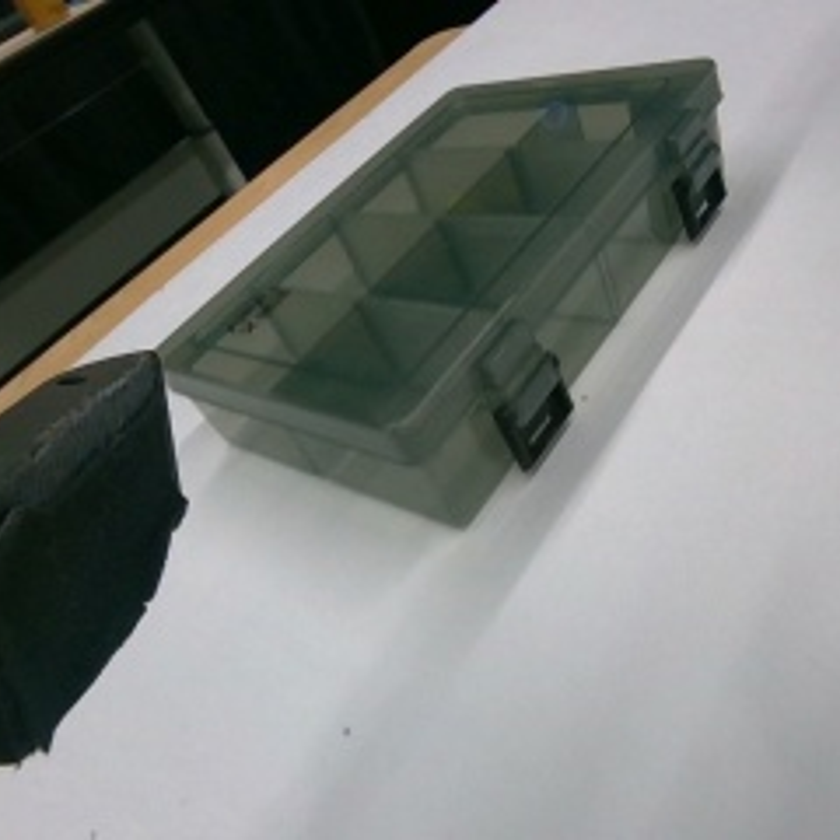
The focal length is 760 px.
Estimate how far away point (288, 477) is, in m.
0.272
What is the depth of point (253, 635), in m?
0.225
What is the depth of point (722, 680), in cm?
16.4
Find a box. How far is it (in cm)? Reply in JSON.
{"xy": [386, 351], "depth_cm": 22.1}
